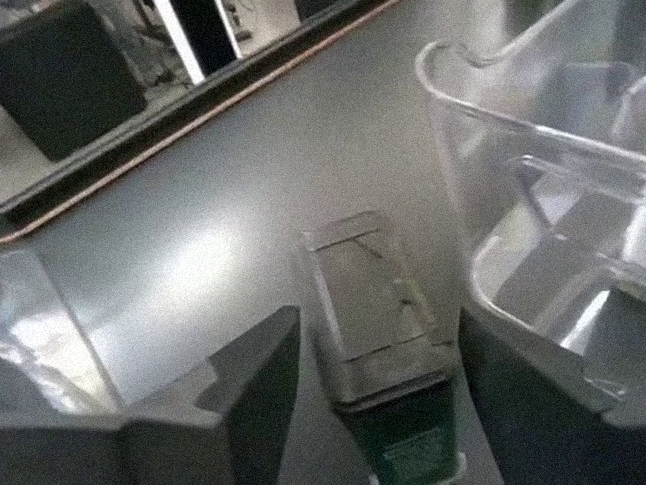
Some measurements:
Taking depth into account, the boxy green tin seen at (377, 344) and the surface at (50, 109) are two hundred fifty-three centimetres apart.
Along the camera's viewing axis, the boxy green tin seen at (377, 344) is ten centimetres out.
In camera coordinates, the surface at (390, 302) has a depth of eleven centimetres.
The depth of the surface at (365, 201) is twenty-six centimetres.
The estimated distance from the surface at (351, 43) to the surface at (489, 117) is thirty-five centimetres.
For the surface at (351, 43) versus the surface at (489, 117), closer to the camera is the surface at (489, 117).
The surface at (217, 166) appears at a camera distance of thirty-three centimetres.
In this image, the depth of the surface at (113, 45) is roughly two hundred twenty-two centimetres.
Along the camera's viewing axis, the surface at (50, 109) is two hundred fifteen centimetres out.
